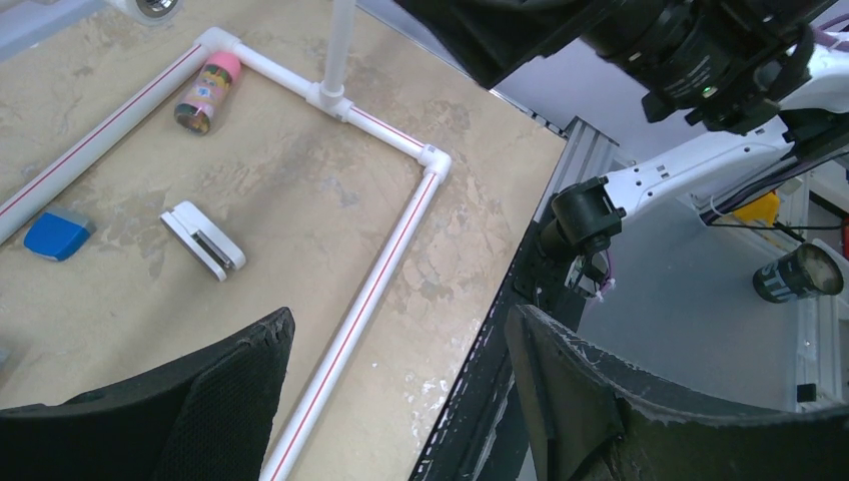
Question: Which direction, left or right, would the white clip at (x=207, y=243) need to go to end up on the other side of the blue block at (x=63, y=227) as seen by the camera?
Answer: Left

Question: Someone sharing the camera's viewpoint is told to glance toward the blue block at (x=63, y=227). With 12 o'clock straight ahead, should they glance nearer 9 o'clock or 3 o'clock?
Answer: 9 o'clock

Question: Suppose a robot must pull the white clip, not push it, so it ends up further off-centre in the image. Which side of the white clip should the gripper hold, right or left?
Answer: Left

